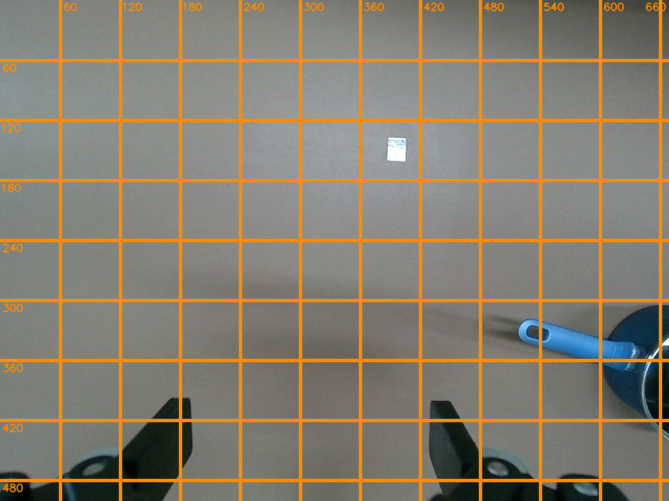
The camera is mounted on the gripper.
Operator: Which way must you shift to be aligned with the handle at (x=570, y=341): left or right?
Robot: right
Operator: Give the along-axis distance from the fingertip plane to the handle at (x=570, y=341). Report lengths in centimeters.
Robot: approximately 31.2 cm
